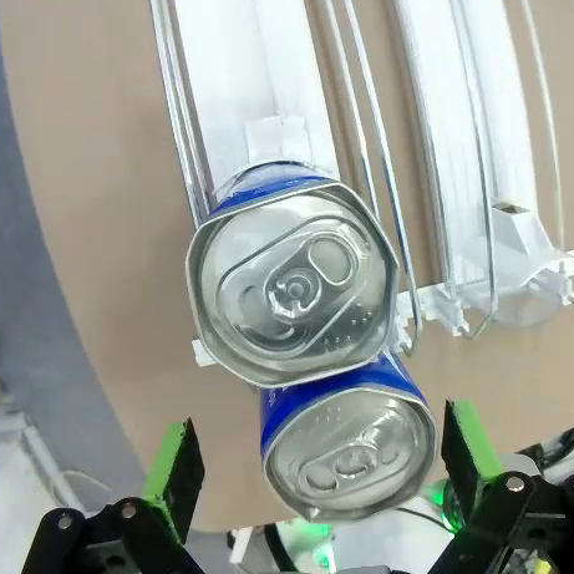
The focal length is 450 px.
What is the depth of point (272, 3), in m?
0.198
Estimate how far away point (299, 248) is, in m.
0.102
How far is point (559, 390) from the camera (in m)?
0.303
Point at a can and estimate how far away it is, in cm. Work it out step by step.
Location: (349, 437)
Endpoints: (263, 468), (432, 419)
Span in pixels = √((432 - 263)² + (468 - 419)²) = 176 px
True span ≈ 5.0 cm
Depth = focal length · true span / span in pixels = 450 · 5.0 / 176 = 12.8 cm
